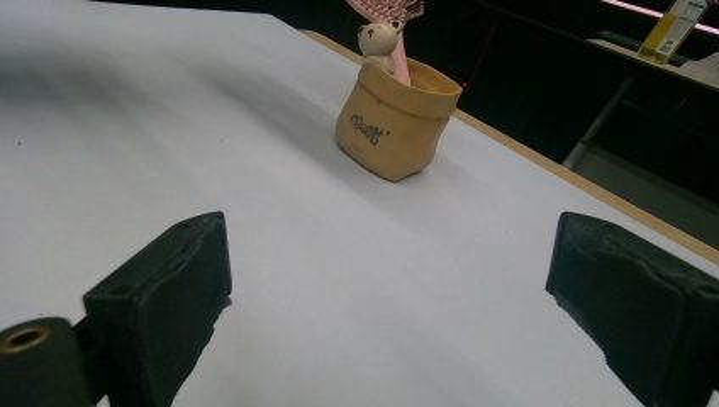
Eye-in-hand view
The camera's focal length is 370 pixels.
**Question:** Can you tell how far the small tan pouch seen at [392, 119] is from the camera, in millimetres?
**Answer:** 266 mm

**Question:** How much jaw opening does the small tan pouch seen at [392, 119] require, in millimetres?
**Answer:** 75 mm

